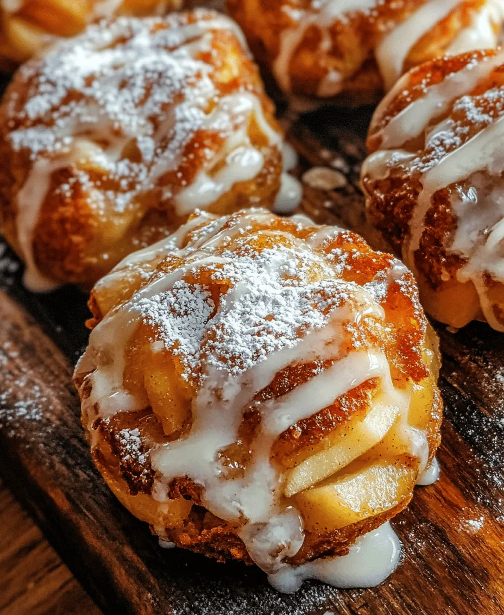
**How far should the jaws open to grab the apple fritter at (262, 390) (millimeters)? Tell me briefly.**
The apple fritter at (262, 390) has a width of 82 millimeters.

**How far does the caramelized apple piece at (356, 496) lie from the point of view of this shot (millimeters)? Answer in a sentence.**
The caramelized apple piece at (356, 496) lies at roughly 229 millimeters from the camera.

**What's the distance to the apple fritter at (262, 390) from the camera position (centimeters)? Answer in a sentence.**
Relative to the camera, the apple fritter at (262, 390) sits at a depth of 23 centimeters.

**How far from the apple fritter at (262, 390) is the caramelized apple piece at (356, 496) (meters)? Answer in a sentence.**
Taking depth into account, the caramelized apple piece at (356, 496) and the apple fritter at (262, 390) are 0.03 meters apart.

